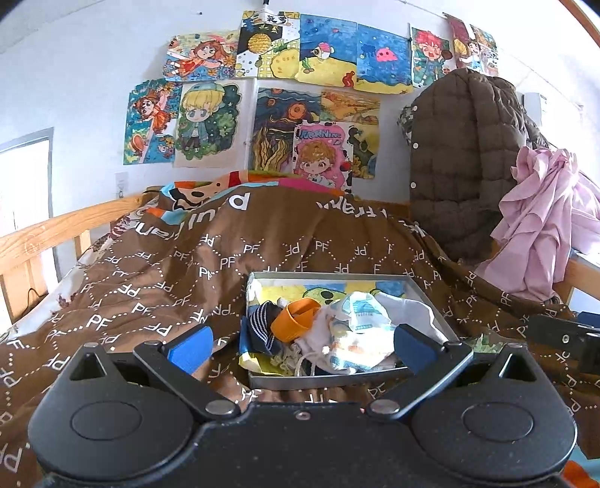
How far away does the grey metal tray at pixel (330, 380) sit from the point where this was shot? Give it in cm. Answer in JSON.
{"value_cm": 35.1}
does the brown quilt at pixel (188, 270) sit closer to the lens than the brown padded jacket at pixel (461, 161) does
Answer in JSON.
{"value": true}
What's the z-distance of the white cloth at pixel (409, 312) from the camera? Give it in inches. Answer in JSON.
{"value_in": 16.7}
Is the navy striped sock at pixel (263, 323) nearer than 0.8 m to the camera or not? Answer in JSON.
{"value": true}
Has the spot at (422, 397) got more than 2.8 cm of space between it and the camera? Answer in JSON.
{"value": true}
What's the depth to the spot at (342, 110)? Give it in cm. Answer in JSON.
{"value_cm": 104.0}
